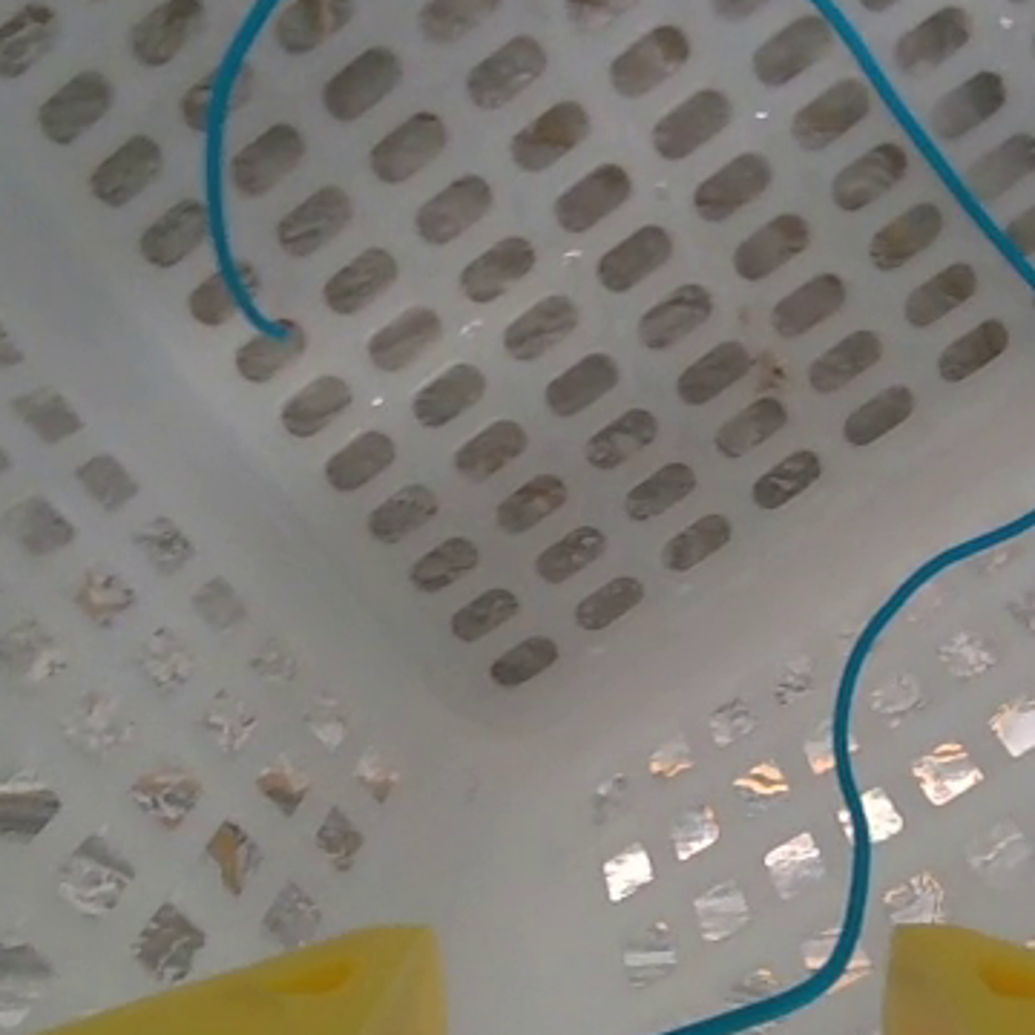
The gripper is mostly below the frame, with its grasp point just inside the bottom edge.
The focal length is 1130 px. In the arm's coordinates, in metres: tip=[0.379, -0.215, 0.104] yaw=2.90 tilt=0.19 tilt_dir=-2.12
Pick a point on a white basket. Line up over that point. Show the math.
White basket: at (490, 734)
Where the gripper would land: (630, 650)
Gap right in the image ~ -0.022 m
Gap up in the image ~ -0.013 m
Image right, in the arm's axes = (cos(yaw), sin(yaw)) = (cos(2.90), sin(2.90)) = (-0.971, 0.239)
Image up, in the arm's axes = (-sin(yaw), cos(yaw)) = (-0.239, -0.971)
Move = gap right * image right + gap up * image up = -0.022 * (-0.971, 0.239) + (-0.013) * (-0.239, -0.971) = (0.024, 0.007) m
Goal = tip + move = (0.379, -0.215) + (0.024, 0.007) = (0.403, -0.208) m
Distance to move = sqrt(0.024**2 + 0.007**2) = 0.025 m
Lined up before moving (within 0.02 m)? 0.025 >= 0.02, so no
